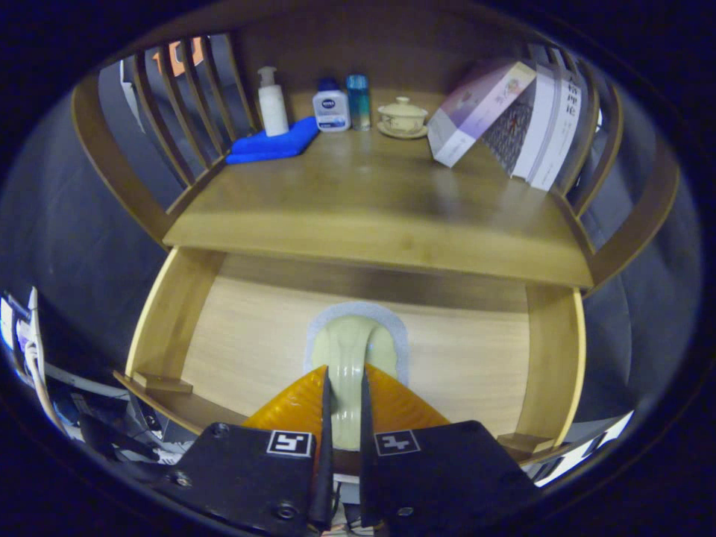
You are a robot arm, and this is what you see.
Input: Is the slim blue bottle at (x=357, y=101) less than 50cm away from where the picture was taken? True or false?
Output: true
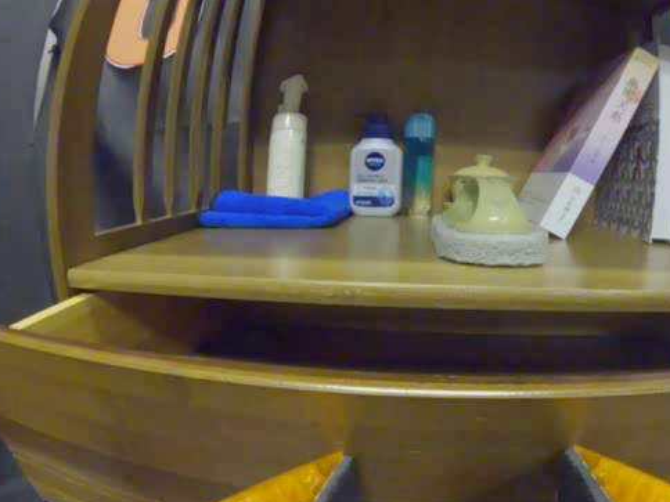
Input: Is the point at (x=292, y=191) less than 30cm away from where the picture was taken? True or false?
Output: false
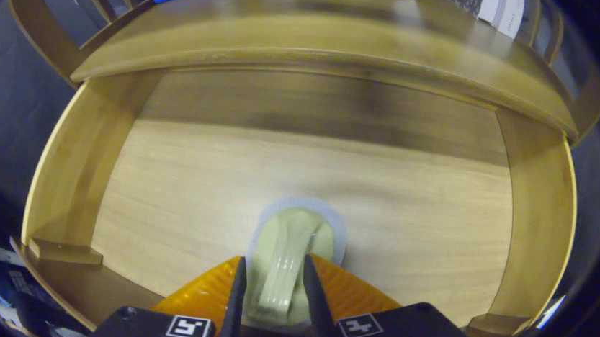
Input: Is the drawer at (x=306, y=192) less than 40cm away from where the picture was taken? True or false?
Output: true
